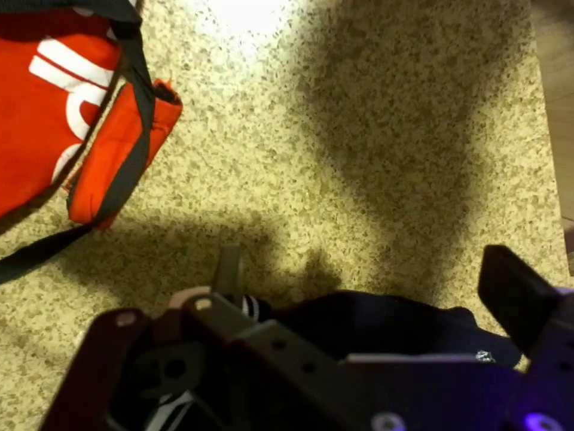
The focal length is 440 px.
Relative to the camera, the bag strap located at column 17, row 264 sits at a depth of twenty-seven centimetres.
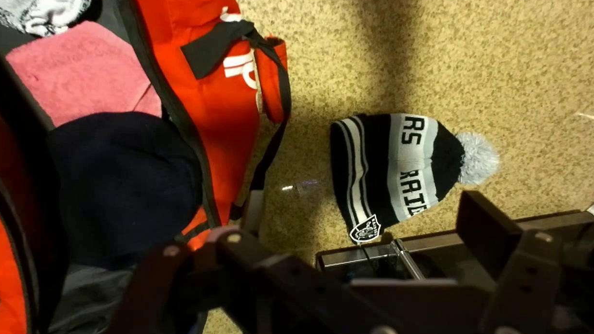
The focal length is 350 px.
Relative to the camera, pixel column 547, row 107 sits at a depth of fifty-seven centimetres.
